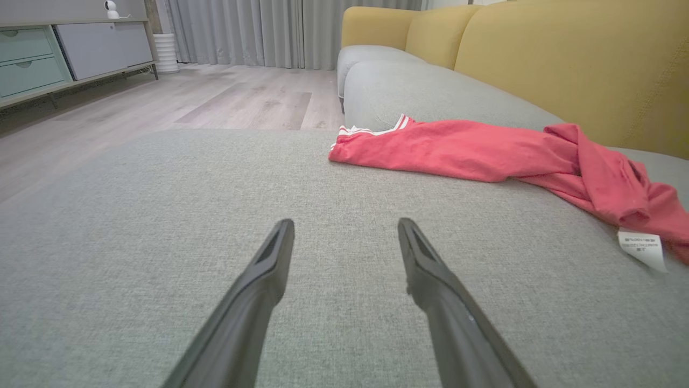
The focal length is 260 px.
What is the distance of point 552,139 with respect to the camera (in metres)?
0.273

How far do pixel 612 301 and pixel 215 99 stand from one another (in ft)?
7.337

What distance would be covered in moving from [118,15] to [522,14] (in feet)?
9.432

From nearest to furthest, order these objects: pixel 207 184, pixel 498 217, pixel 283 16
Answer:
pixel 498 217 < pixel 207 184 < pixel 283 16

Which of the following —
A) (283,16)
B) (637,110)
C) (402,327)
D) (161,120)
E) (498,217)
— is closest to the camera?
(402,327)

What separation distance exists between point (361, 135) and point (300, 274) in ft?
0.633

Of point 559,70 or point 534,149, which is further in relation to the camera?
point 559,70

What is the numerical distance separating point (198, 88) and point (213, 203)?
8.165 ft

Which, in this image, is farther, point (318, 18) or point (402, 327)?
point (318, 18)

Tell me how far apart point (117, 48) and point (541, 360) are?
2.828 metres

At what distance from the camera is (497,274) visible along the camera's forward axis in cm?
18.5

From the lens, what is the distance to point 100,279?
0.558 feet

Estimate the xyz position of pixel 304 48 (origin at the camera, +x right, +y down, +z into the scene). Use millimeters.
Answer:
(-506, -1979, 3263)

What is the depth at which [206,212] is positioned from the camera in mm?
226

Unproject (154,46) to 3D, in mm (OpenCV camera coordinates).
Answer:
(-1740, -1453, 2308)

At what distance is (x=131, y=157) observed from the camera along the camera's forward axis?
0.320m

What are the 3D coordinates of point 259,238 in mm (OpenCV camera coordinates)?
(-66, 25, 202)

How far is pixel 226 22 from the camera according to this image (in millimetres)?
3073

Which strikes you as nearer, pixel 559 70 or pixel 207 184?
pixel 207 184

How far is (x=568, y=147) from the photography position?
267mm

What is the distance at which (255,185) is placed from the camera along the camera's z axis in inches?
10.30

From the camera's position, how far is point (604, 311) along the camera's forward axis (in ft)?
0.546

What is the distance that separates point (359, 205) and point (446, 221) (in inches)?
3.00
